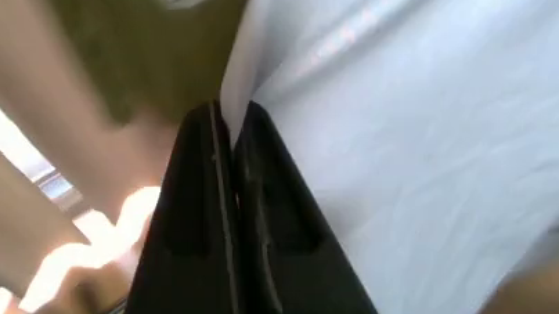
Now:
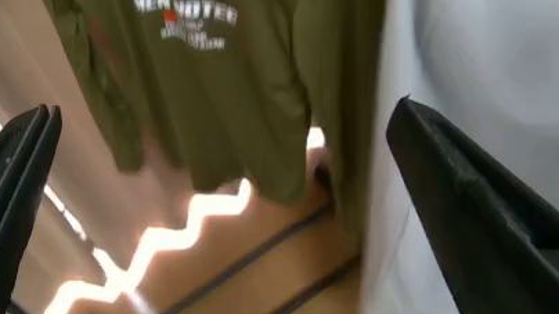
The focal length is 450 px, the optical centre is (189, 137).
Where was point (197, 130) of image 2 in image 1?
[183, 91]
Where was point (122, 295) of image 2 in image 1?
[109, 261]
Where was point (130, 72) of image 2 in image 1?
[108, 29]
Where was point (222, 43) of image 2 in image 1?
out of view
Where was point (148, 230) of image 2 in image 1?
[138, 190]
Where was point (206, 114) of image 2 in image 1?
[193, 73]
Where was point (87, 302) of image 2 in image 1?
[79, 268]
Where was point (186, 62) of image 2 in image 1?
[168, 18]
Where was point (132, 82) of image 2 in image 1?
[110, 40]
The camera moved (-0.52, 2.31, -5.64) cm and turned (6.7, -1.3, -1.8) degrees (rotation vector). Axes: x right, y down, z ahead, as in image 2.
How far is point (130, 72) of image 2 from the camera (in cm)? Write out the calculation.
Match in image 1: (108, 29)
Lens distortion: small
With the camera's turn undone = (108, 29) rotated by (-6.7, 1.3, 1.8) degrees = (123, 81)
Shift in y = 81 - 72 = 9 px, too small to triangulate
Depth by eye ≈ 74.6 cm
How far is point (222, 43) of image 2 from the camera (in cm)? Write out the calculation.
Match in image 1: out of view, so can't triangulate
Depth by eye ≈ 61.6 cm
